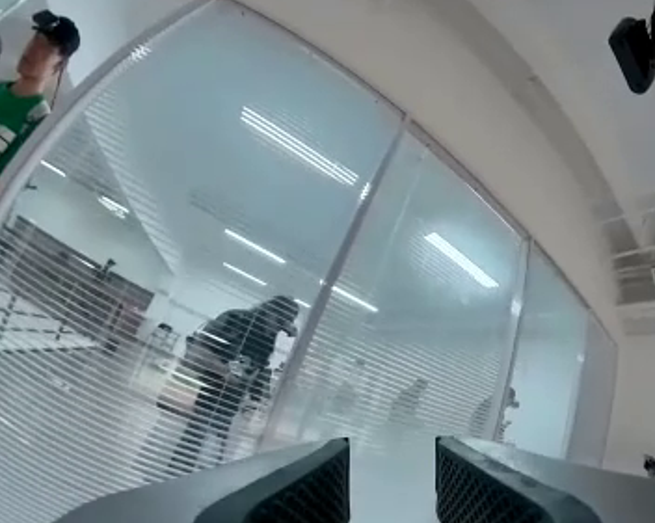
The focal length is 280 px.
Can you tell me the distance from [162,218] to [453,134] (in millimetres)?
1275

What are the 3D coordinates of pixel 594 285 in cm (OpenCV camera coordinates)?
(219.7, 12.6, 167.5)

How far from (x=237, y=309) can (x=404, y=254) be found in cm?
60.4

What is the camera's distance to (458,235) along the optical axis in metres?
1.143

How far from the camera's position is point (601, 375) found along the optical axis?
1509 millimetres

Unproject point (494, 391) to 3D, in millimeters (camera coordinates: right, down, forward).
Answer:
(732, 580, 1016)

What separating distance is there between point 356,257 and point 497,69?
1.841m

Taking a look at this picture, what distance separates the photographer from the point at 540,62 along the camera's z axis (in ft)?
4.382

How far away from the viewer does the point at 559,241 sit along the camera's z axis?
1.513 m

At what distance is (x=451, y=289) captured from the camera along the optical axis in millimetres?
1054

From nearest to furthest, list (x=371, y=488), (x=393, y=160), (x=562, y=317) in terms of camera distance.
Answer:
1. (x=371, y=488)
2. (x=393, y=160)
3. (x=562, y=317)

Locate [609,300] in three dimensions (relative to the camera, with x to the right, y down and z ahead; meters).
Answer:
(2.640, 0.280, 1.808)

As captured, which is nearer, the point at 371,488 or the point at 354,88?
the point at 371,488

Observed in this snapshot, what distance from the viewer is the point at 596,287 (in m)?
1.686

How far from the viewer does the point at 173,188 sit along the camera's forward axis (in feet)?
2.599

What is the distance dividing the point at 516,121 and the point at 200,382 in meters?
2.271

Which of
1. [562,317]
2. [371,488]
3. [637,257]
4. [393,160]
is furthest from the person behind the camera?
[637,257]

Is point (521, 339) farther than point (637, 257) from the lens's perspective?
No

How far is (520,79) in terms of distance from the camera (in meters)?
1.536

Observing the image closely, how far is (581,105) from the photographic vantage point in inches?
53.20

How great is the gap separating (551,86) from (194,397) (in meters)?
2.515

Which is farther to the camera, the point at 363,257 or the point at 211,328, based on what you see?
the point at 363,257

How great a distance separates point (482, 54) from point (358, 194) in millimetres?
1624
